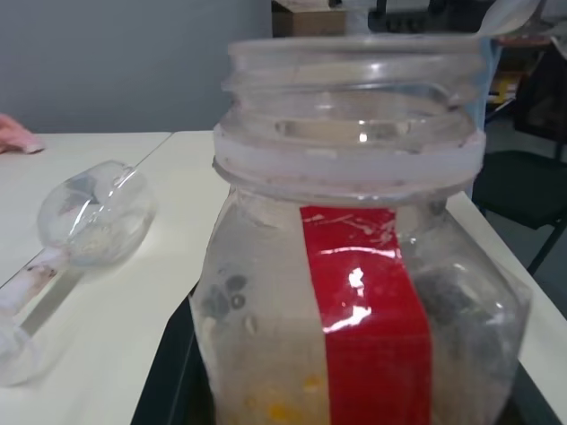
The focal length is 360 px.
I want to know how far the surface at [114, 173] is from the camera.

Roughly 30.7 centimetres.

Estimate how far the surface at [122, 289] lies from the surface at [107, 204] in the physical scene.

Roughly 7.7 centimetres.

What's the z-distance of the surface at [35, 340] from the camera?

Roughly 22.4 centimetres.

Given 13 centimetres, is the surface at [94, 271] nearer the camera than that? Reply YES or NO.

NO.

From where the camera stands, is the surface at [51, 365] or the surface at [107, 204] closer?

The surface at [51, 365].

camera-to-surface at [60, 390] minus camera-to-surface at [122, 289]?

Roughly -7.2 centimetres.

